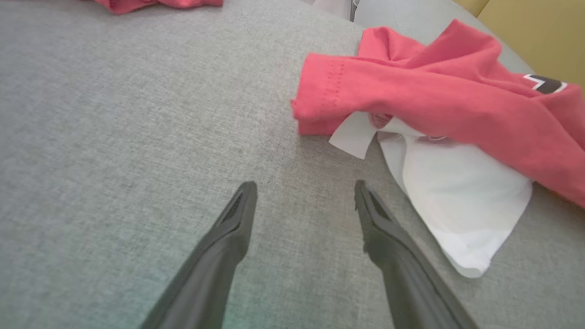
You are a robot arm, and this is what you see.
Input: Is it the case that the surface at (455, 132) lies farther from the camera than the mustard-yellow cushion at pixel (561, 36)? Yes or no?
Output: no
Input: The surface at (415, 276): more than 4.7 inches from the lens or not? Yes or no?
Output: no
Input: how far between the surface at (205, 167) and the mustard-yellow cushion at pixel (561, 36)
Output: ~48.0 inches
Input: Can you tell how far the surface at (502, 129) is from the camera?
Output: ~5.1 inches
